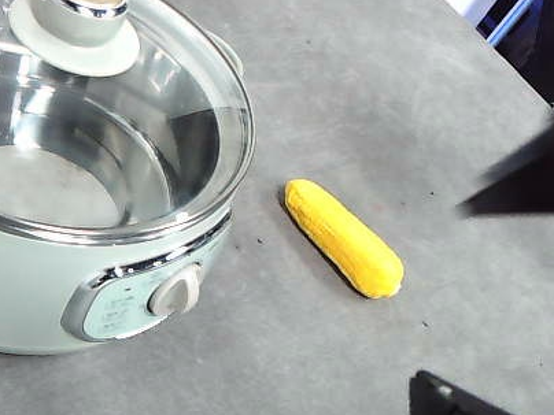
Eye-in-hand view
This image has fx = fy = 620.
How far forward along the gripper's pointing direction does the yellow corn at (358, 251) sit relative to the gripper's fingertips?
Around 0.387m forward.

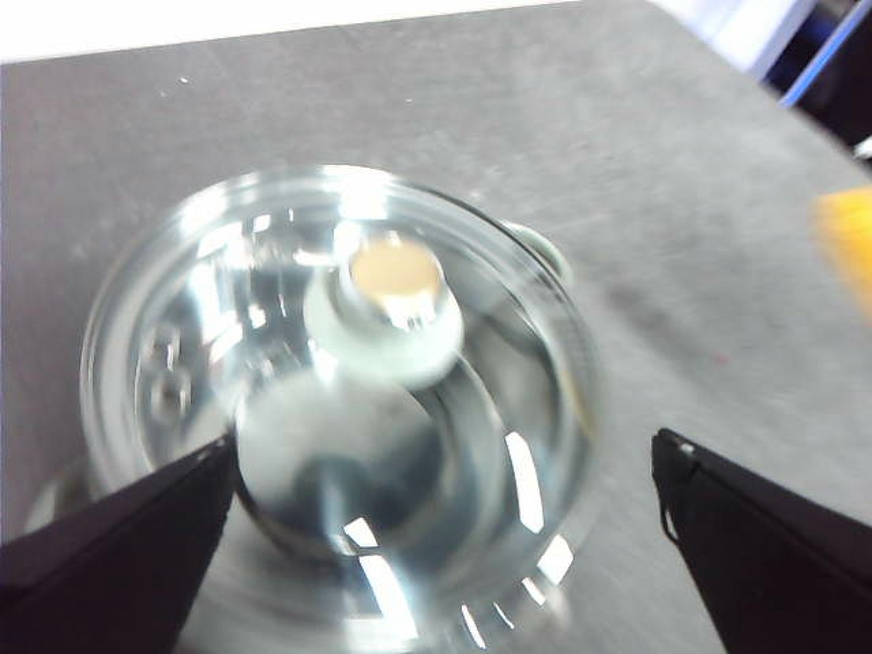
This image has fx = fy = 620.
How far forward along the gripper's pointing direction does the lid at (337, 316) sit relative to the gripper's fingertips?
Around 0.133m forward.

